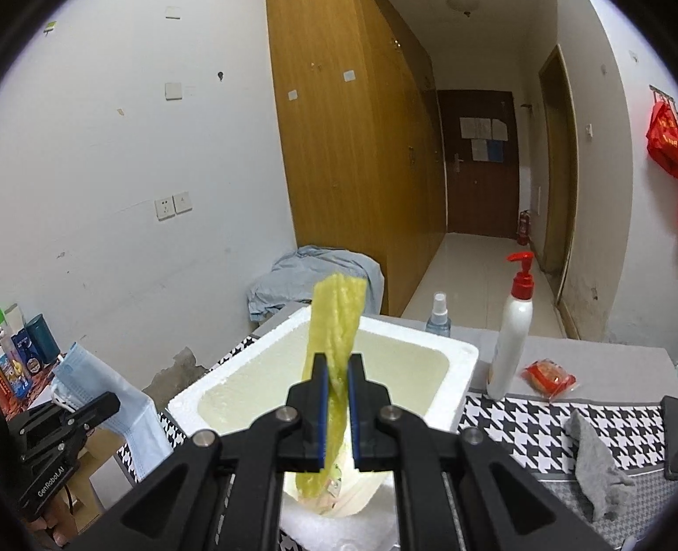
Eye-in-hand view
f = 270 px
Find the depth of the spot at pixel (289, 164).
150 cm or so.
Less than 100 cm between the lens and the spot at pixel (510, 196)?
no
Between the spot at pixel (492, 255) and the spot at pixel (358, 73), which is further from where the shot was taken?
The spot at pixel (492, 255) is farther.
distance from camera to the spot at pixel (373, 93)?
It's 114 cm away.
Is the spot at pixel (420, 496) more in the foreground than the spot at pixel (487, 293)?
yes
